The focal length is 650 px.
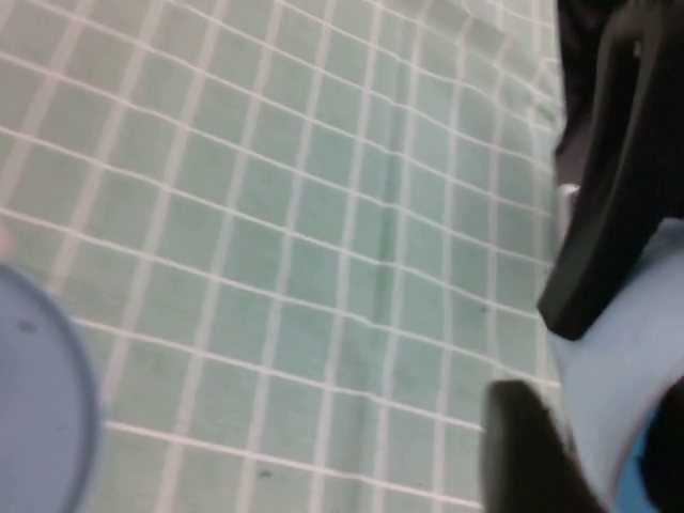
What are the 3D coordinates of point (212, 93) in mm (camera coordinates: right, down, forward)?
(-88, -113, 434)

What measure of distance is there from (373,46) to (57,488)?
0.389 meters

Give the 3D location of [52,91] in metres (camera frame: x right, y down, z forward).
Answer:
(-0.170, -0.100, 0.382)

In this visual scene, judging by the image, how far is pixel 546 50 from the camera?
630 mm

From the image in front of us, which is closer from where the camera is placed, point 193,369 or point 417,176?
point 193,369

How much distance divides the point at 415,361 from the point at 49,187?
9.40 inches

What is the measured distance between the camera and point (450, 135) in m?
0.521

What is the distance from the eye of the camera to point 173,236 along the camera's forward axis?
37.9 cm

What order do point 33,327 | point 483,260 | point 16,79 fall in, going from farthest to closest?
1. point 483,260
2. point 16,79
3. point 33,327

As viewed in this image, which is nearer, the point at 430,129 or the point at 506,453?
the point at 506,453

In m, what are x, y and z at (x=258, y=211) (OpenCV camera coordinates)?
(-0.055, -0.033, 0.412)

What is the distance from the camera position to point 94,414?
0.320 meters

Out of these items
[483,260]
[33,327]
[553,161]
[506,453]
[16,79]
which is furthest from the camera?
[553,161]

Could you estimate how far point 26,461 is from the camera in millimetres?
302

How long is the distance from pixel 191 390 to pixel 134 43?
0.749 ft

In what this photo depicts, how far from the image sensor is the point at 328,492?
0.358 m

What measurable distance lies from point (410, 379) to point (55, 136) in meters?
0.255

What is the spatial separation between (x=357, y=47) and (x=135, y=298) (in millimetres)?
278

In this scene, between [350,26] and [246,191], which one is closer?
[246,191]

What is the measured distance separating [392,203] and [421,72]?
0.139 meters

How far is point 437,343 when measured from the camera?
431mm

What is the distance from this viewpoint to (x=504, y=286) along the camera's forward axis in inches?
18.87

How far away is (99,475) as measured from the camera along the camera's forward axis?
0.314 metres
